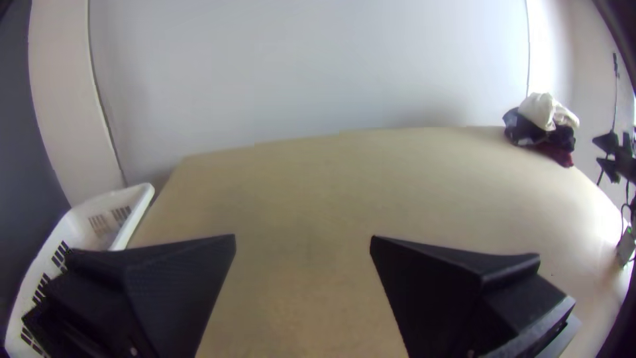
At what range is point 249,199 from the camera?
0.365 m

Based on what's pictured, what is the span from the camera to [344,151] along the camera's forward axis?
48.7 centimetres

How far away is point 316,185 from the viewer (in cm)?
38.5

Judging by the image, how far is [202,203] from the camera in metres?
0.370

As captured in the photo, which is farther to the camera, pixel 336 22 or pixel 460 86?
pixel 460 86

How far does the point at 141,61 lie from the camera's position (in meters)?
0.506

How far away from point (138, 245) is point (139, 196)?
0.621ft

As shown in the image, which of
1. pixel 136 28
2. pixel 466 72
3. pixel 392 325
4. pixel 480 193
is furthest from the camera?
pixel 466 72

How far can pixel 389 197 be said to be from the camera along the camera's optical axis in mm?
337

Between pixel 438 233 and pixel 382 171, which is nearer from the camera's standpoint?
pixel 438 233

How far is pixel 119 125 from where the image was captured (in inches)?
23.47

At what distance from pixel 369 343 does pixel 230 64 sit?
0.680 metres

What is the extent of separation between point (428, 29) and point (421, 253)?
808 mm

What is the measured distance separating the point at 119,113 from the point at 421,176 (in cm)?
90.0

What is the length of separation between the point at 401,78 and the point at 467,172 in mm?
410

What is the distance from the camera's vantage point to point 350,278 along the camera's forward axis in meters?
0.225

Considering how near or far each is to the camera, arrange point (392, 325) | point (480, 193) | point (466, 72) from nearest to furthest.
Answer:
point (392, 325) < point (480, 193) < point (466, 72)

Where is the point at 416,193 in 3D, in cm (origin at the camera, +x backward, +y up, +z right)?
(-33.8, -1.6, 18.5)

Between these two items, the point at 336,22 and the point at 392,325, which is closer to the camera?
the point at 392,325

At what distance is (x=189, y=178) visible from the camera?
1.497 ft

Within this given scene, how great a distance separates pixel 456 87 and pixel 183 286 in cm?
93.6

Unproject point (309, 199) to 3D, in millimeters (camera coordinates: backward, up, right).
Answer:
(-352, -24, 12)

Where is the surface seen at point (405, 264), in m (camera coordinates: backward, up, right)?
(-0.076, -0.031, 0.039)
